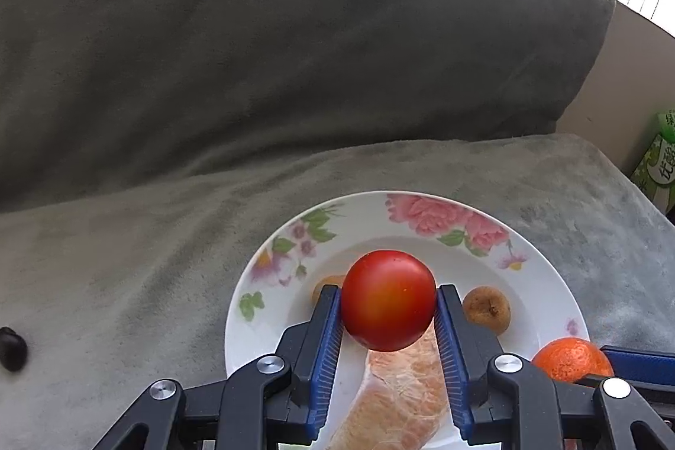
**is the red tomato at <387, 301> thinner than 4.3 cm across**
yes

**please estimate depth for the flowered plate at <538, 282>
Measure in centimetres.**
19.8 cm

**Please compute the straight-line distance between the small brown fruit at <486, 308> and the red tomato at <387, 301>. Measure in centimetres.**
9.2 cm

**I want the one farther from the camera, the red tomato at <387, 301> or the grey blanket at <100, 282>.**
the grey blanket

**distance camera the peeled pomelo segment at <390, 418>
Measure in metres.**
0.121 m

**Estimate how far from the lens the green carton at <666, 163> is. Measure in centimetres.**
56.5 cm

